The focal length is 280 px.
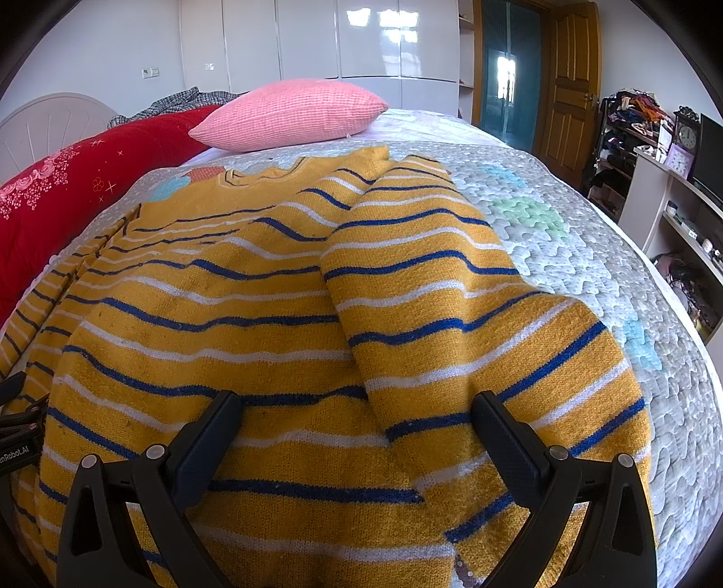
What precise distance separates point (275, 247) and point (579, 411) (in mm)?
200

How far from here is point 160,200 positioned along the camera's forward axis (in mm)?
355

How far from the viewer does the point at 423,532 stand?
69 millimetres

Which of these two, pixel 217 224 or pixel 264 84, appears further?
pixel 264 84

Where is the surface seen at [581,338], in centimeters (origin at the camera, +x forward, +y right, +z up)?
(10.3, 11.1, -1.3)

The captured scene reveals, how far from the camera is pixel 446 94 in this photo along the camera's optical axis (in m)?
1.489

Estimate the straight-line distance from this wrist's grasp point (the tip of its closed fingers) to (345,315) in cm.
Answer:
3.5

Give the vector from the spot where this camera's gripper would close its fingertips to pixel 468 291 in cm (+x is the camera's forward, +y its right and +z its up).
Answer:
(1.0, 5.8, 4.7)

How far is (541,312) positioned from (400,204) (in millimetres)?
117

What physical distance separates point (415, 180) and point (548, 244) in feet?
0.418

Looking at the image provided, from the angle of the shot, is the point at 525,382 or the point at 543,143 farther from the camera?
the point at 543,143

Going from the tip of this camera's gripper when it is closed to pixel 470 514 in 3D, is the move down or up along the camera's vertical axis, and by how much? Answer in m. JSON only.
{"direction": "down", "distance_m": 0.034}

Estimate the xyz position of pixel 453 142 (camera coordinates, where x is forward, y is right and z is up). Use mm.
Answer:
(478, 201, 351)

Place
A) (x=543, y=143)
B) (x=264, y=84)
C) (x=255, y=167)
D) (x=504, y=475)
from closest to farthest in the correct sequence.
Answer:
(x=504, y=475) → (x=255, y=167) → (x=264, y=84) → (x=543, y=143)

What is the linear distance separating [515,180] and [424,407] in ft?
1.153

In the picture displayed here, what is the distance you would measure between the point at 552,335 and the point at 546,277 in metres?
0.076

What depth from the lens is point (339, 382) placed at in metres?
0.112

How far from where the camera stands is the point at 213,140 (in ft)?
1.501

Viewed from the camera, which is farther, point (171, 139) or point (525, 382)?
point (171, 139)

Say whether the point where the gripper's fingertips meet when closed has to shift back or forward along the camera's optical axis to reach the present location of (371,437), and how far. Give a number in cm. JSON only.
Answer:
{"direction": "back", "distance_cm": 3.5}

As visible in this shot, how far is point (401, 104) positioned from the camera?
1.587 metres

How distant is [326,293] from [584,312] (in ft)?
0.462

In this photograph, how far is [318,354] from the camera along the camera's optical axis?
0.122 meters

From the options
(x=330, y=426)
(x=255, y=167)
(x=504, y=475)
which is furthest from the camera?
(x=255, y=167)

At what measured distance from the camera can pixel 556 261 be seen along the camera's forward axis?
17.6cm

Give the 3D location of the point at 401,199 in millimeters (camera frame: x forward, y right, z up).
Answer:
(186, 32, 80)

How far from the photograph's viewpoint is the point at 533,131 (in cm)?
218.2
